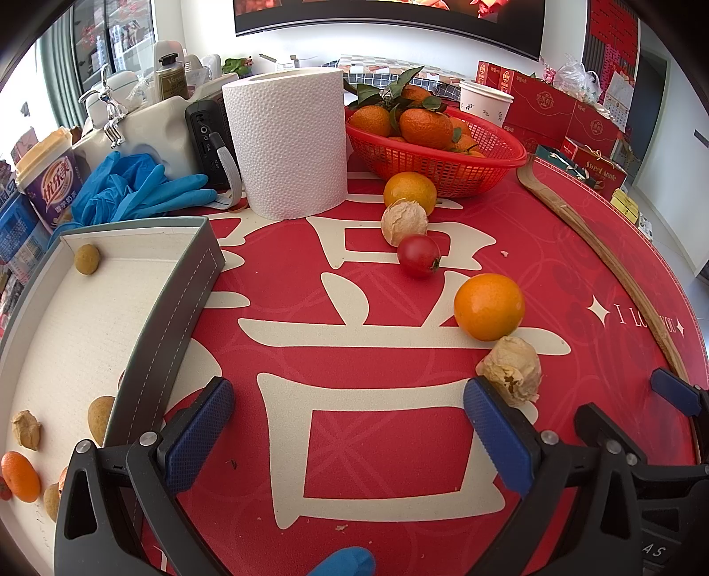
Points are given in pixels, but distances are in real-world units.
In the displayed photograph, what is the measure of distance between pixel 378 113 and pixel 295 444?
0.734ft

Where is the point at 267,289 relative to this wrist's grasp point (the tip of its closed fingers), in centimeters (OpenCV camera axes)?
(-4.4, -4.2, 1.5)

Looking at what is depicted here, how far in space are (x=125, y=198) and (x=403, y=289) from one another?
0.755ft

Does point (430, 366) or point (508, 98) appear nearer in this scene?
point (430, 366)

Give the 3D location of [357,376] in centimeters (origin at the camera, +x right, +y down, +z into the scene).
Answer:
(0.4, 3.3, 11.7)

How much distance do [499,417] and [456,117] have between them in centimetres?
29.9

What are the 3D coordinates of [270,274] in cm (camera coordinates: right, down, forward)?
(-4.5, -1.6, 15.2)

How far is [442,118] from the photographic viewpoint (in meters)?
0.16

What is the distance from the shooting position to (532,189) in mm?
213

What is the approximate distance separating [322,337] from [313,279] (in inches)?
1.44

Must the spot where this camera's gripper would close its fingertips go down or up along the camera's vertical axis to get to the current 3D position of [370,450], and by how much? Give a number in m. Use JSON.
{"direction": "down", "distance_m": 0.025}

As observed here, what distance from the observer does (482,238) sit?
172 millimetres

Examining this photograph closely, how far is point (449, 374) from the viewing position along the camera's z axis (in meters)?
0.12

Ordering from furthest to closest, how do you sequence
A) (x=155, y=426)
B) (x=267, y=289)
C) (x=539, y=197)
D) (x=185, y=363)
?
1. (x=539, y=197)
2. (x=267, y=289)
3. (x=185, y=363)
4. (x=155, y=426)

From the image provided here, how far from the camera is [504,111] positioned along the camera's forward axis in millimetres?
229

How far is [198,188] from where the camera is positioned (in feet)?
0.61

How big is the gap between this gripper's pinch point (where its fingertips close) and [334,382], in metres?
0.01

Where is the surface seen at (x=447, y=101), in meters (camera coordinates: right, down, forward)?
(0.507, -1.022, 1.033)

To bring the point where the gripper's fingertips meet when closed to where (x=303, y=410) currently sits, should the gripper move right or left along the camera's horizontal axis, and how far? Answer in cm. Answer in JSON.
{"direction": "left", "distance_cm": 1.9}

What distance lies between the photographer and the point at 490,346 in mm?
124

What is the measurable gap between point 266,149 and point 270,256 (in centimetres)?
6.7

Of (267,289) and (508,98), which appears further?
(508,98)

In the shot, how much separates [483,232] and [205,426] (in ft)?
0.66

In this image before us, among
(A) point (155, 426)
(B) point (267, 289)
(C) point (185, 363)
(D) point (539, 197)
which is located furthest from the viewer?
(D) point (539, 197)

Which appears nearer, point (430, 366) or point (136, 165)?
point (430, 366)

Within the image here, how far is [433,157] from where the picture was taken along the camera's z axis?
14.4 cm

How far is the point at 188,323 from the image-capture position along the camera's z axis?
123 millimetres
